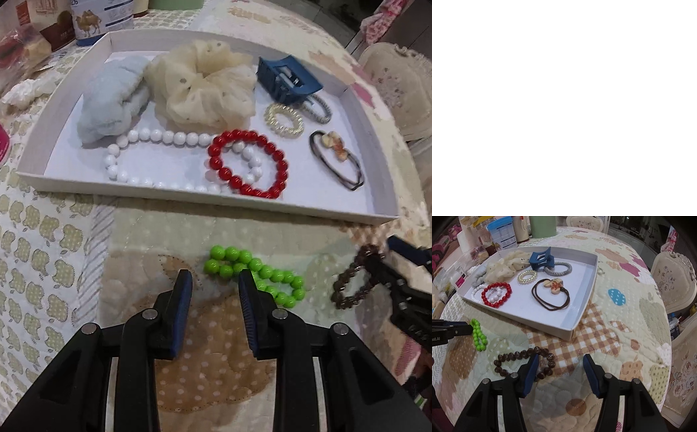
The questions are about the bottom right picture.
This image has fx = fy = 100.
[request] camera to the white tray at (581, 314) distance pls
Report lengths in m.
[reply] That's 0.109m.
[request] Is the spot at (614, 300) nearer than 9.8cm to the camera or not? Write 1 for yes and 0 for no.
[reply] 0
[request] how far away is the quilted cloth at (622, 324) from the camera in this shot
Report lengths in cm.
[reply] 14.1cm.
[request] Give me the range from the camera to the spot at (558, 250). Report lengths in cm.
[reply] The camera is 20.0cm from the spot at (558, 250).
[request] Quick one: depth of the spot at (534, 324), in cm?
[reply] It's about 12.0cm away.
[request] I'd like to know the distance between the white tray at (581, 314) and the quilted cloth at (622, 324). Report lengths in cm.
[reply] I get 8.4cm.
